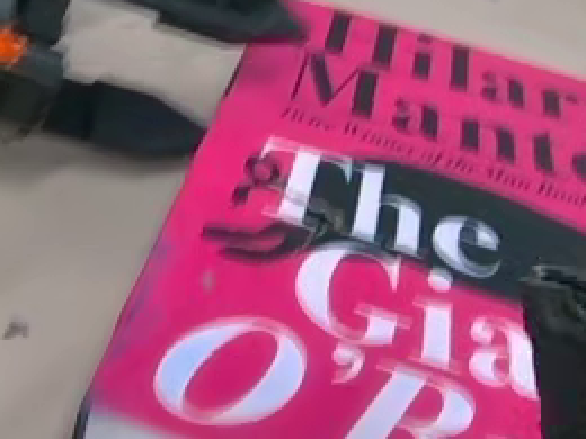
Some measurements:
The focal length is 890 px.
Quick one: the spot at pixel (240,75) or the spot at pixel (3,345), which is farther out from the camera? The spot at pixel (240,75) is the farther one.
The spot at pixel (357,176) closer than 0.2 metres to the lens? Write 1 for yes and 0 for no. 0
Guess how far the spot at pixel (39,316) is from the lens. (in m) Looks like 0.292 metres.
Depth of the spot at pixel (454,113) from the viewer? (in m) Around 0.344 metres.
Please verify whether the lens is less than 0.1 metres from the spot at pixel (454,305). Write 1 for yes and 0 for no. 0
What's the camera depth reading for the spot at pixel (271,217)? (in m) The depth is 0.267 metres.
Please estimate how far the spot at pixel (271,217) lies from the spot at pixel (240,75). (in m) Best guess: 0.081 metres.
